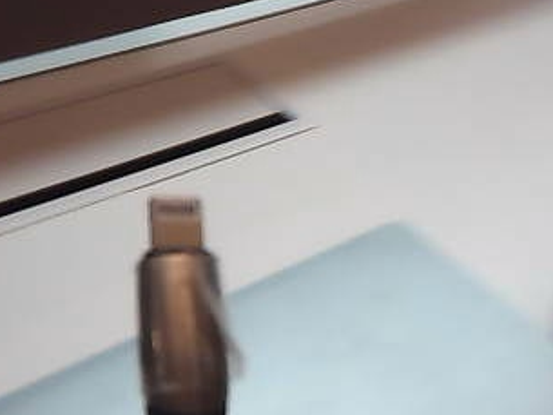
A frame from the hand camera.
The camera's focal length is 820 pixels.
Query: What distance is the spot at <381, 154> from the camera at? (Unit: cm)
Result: The depth is 54.4 cm.
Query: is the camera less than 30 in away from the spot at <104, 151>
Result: yes
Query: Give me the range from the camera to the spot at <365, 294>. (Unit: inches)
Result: The spot at <365, 294> sits about 15.9 in away.
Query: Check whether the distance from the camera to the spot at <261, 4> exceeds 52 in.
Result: no
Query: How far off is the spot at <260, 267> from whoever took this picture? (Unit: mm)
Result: The depth is 445 mm.
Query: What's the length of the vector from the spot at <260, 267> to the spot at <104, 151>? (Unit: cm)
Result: That's roughly 14.4 cm.
